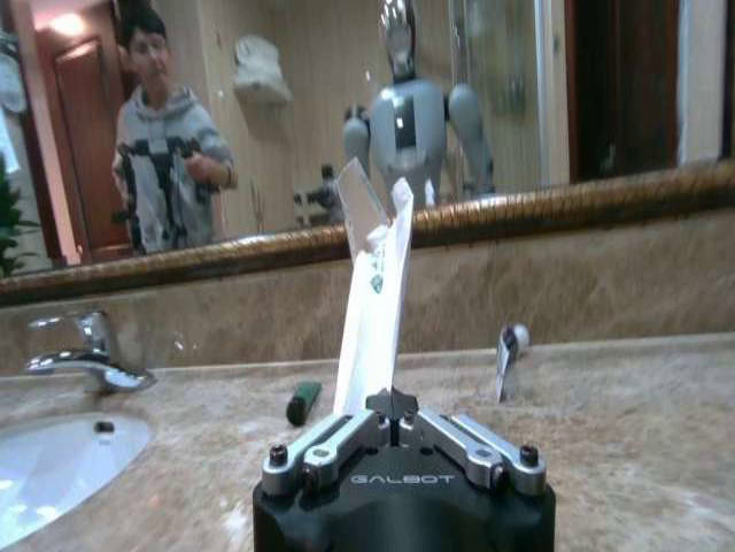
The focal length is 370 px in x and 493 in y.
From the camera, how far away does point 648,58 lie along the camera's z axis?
1122mm

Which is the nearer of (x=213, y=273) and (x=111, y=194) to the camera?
(x=213, y=273)

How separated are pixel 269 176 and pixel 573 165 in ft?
6.592

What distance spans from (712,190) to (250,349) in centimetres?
72.6

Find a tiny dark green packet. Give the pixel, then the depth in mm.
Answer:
(303, 400), 490 mm

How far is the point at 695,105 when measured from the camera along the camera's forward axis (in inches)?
31.07

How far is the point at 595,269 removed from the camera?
54.1 centimetres

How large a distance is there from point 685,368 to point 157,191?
1761 mm

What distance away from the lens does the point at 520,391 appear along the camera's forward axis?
1.550 feet

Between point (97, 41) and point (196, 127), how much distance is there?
0.956 m

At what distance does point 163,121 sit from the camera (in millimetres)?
1604

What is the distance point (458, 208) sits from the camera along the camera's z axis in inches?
22.17

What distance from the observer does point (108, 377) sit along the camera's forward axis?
66.5 centimetres

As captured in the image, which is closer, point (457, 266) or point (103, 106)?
point (457, 266)

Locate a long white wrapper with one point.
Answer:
(374, 301)

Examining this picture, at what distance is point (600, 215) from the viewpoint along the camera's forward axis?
0.527 metres

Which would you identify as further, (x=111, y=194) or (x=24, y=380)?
(x=111, y=194)

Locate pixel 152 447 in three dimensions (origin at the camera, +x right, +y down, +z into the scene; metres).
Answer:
(-0.287, 0.159, 0.487)

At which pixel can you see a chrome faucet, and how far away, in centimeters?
(78, 354), 61.3 centimeters

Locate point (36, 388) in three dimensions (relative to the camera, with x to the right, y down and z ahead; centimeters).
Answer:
(-67.8, 15.5, 75.2)
